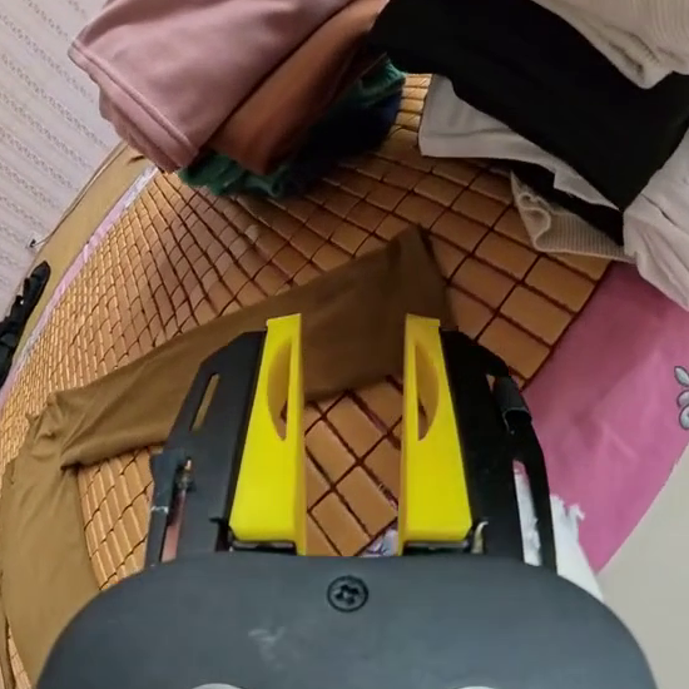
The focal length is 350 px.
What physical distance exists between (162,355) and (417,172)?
328 millimetres

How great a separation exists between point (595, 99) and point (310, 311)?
0.784ft

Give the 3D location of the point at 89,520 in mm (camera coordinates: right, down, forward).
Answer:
(-321, 228, 347)

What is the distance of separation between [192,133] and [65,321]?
0.66m

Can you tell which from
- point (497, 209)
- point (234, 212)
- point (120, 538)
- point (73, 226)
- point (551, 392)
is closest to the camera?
point (551, 392)

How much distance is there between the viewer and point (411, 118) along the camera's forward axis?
322 millimetres

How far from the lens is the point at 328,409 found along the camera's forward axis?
24.5 cm

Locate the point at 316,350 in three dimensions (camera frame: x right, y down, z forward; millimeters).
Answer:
(-21, 4, 262)

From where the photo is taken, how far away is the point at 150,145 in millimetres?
229

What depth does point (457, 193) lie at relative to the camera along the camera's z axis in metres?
0.26

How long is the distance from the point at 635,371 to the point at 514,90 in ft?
0.56

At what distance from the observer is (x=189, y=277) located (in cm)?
41.2

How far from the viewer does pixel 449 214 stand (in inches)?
9.93

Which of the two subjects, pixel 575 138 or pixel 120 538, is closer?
pixel 575 138

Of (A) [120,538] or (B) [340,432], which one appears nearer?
(B) [340,432]

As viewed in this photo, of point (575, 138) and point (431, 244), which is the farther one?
point (431, 244)

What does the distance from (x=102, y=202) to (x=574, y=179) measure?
1.26m

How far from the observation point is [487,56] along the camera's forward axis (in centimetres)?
14.3

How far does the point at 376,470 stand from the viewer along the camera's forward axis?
0.696ft

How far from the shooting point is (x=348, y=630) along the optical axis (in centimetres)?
4.1

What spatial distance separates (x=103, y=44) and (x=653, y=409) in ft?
1.68

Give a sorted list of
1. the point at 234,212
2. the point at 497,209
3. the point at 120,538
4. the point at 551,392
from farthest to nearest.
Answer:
the point at 234,212, the point at 120,538, the point at 497,209, the point at 551,392

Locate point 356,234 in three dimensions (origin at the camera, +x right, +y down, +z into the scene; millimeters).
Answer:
(10, -94, 293)
